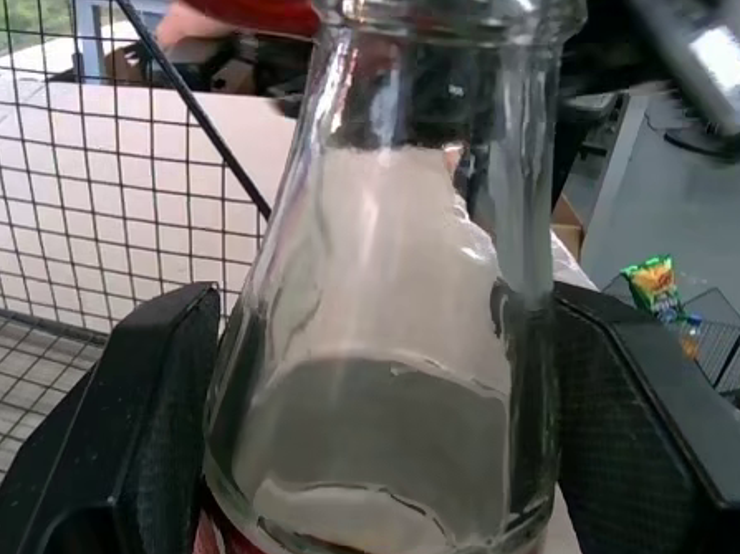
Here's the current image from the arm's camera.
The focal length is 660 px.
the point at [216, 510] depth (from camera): 77 mm.
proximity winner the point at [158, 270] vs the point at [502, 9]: The point at [502, 9].
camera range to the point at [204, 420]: 81 mm.
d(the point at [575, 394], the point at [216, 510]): 45 mm.
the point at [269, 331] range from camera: 77 mm.
